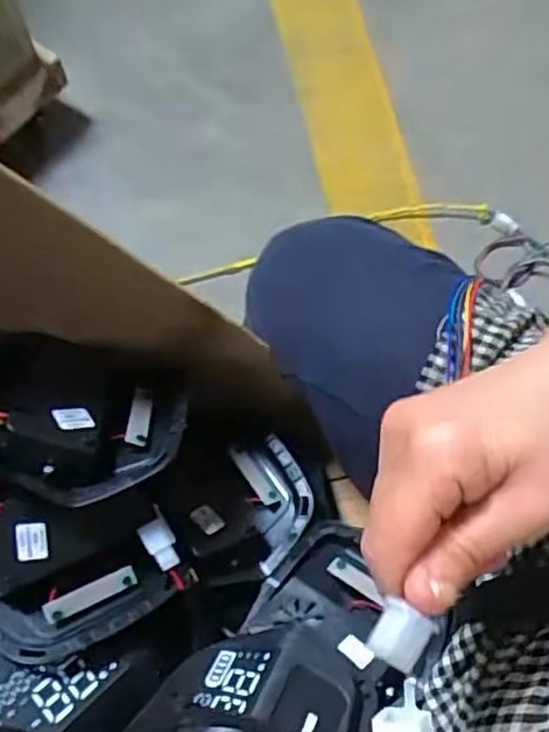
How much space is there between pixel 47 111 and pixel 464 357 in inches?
35.08

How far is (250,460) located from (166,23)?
112.2cm

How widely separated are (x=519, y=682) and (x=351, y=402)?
0.203m

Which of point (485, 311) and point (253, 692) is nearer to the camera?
point (253, 692)

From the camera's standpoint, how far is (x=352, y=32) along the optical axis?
118.1 cm

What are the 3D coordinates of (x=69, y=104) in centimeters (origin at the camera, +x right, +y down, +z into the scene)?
(-28.1, -35.3, 110.2)

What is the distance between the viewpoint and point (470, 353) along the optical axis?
40.7 cm

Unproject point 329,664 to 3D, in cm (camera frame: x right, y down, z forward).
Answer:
(3.1, 17.1, 37.8)

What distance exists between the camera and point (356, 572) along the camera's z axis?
435mm

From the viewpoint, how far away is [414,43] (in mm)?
1240

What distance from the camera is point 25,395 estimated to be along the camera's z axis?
18.49 inches

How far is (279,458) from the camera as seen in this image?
498mm

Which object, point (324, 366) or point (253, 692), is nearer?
point (253, 692)

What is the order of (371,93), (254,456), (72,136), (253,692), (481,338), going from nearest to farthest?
(253,692), (481,338), (254,456), (72,136), (371,93)

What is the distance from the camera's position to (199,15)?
1389 millimetres

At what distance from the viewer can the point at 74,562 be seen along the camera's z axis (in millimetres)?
415

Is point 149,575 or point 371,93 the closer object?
point 149,575

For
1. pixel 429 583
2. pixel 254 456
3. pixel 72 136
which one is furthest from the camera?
pixel 72 136

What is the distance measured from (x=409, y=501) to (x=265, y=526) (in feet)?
0.889

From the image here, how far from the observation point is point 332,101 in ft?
4.273

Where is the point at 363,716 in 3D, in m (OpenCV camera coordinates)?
(0.049, 0.197, 0.367)

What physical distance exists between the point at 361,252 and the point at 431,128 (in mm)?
1104

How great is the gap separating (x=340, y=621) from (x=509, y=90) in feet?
4.448
